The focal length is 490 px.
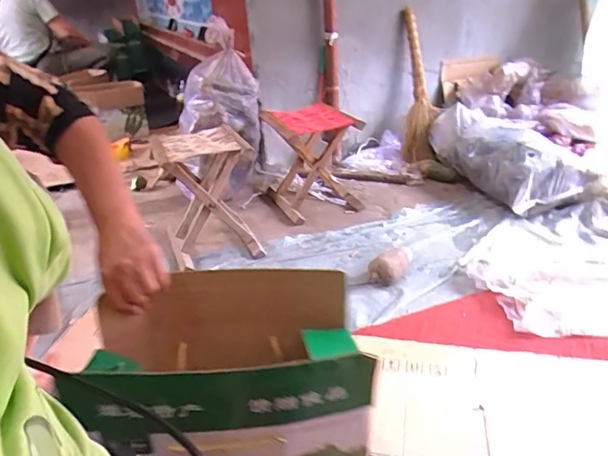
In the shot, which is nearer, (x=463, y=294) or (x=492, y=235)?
(x=463, y=294)

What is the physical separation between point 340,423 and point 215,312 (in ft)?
0.803

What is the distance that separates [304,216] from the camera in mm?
1731

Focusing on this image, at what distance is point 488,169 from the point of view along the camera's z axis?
72.39 inches

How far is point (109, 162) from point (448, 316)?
2.652ft

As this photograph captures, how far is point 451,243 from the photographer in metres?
1.521

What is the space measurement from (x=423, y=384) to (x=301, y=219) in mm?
850

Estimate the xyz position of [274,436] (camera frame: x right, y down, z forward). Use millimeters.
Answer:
(-34, 240, 562)

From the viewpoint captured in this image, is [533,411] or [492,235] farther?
[492,235]

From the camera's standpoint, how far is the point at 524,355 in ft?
3.342

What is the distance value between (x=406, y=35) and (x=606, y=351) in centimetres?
164.3

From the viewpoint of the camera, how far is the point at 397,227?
1605 millimetres

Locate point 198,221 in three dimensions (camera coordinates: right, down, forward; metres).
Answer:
(-0.317, -0.019, 1.471)

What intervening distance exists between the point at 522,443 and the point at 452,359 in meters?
0.213

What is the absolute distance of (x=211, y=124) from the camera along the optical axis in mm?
1763

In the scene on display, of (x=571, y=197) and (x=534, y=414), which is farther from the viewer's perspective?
(x=571, y=197)

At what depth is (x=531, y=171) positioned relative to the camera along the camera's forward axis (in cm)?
159.2

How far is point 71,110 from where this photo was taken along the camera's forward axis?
28.69 inches

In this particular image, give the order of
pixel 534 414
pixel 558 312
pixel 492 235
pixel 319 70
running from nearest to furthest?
pixel 534 414, pixel 558 312, pixel 492 235, pixel 319 70

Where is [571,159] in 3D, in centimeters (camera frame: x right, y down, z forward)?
(97.9, -25.3, 178.5)

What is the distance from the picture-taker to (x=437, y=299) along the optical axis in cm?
124.1

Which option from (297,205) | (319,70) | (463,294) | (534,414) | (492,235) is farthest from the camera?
(319,70)

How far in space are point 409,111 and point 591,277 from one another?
47.18 inches
